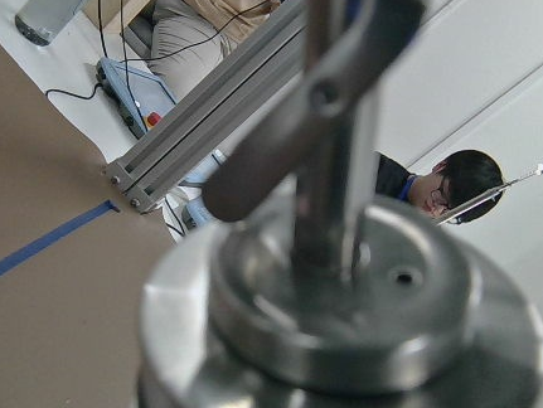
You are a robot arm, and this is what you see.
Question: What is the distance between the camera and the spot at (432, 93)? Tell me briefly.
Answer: Somewhere near 2450 mm.

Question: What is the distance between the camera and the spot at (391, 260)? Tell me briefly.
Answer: Somewhere near 133 mm.

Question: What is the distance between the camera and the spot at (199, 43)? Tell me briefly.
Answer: Somewhere near 1530 mm.

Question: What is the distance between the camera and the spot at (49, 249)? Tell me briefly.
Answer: Somewhere near 490 mm.

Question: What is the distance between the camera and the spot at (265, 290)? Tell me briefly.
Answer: Somewhere near 125 mm.

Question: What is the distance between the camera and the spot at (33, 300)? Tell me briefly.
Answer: Somewhere near 436 mm.

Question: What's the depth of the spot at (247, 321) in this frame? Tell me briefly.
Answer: Roughly 120 mm.

